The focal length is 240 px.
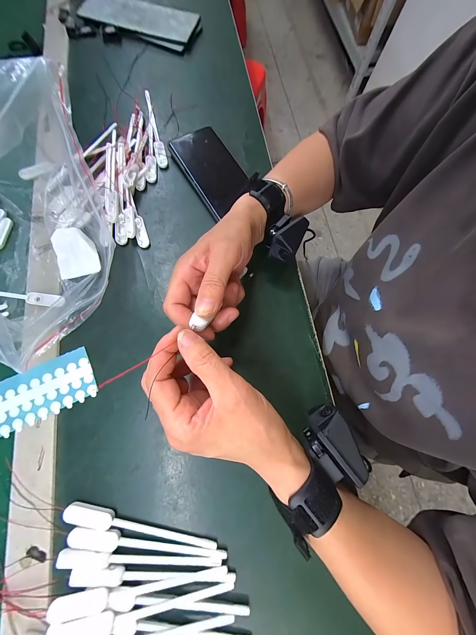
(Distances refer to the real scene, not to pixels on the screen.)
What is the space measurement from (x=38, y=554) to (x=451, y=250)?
0.457m

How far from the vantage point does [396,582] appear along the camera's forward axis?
0.174m

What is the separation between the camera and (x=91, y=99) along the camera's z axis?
37.8 centimetres

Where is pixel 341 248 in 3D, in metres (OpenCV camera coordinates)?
(0.515, -0.346, 1.195)

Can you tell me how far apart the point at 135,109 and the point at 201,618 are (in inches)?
24.35

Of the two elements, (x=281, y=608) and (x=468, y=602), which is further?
(x=281, y=608)

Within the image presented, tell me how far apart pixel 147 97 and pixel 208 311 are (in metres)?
0.398

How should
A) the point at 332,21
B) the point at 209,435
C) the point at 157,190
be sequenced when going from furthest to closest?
1. the point at 332,21
2. the point at 157,190
3. the point at 209,435

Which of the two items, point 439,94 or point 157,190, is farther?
point 157,190

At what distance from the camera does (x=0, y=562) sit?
0.717ft

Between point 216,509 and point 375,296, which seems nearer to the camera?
point 216,509

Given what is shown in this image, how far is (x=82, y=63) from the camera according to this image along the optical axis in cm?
39.7

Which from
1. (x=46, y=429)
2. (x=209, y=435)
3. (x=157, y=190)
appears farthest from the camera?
(x=157, y=190)

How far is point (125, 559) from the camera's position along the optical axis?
22.0 cm

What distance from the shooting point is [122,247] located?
1.036 ft

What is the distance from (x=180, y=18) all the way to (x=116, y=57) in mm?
138

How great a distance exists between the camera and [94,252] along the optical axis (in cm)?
29.0

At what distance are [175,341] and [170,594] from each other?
23.1 centimetres

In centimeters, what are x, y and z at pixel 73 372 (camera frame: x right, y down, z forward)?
(-18.5, 6.1, 26.9)

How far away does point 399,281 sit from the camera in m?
0.247

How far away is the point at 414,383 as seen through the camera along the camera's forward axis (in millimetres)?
221

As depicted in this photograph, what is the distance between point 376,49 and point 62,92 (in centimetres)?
172.1

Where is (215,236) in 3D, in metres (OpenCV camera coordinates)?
(-0.020, -0.073, 0.215)
